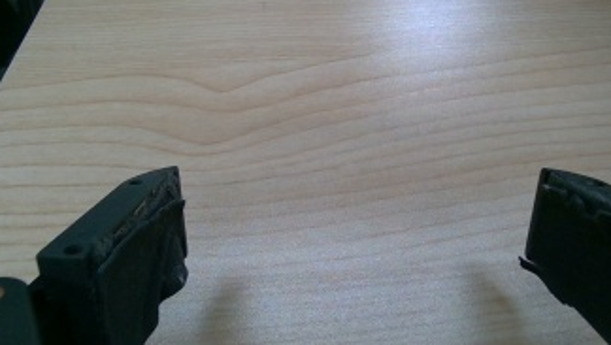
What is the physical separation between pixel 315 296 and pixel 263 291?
0.015m

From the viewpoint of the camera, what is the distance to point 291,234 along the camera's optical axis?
12.2 centimetres

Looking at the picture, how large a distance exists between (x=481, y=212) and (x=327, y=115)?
61 millimetres

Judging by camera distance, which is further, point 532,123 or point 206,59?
point 206,59

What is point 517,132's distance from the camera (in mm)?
138

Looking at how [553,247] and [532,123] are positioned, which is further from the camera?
[532,123]

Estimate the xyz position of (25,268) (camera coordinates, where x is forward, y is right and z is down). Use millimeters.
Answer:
(120, -82, 28)

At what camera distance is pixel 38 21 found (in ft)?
0.623

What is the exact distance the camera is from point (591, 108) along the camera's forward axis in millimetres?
142

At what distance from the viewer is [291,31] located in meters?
0.176

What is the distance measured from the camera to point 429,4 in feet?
0.593

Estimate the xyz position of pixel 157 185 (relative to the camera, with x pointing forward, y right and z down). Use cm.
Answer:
(8.1, -2.9, 0.3)

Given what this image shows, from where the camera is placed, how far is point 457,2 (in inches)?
7.12

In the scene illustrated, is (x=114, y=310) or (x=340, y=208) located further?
(x=340, y=208)

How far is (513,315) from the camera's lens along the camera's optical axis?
0.104 m

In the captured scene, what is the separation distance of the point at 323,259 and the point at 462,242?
0.041 m

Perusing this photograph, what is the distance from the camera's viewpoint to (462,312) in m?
0.106

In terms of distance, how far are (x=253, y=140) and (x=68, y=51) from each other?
98 millimetres

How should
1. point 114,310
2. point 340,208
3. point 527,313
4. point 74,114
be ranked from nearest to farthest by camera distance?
point 114,310, point 527,313, point 340,208, point 74,114

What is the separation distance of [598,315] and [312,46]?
5.29 inches

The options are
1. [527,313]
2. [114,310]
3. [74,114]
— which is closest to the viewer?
[114,310]

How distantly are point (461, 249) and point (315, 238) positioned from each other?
42 mm

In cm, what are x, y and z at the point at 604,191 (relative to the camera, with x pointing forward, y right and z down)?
(7.5, 5.6, 0.4)
